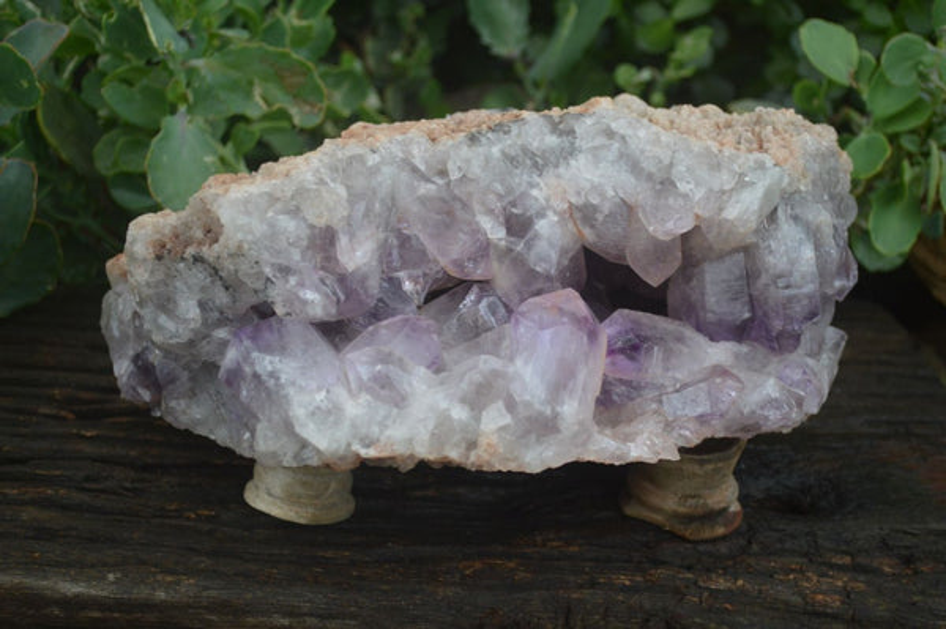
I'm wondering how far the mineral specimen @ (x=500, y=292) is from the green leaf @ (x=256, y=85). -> Just about 16.0 centimeters.
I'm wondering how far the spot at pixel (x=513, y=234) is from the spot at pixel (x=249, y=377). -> Just about 9.5 centimeters.
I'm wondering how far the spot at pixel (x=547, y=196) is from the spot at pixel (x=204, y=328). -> Just about 11.8 centimeters.
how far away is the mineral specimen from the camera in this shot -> 57.7 centimeters.
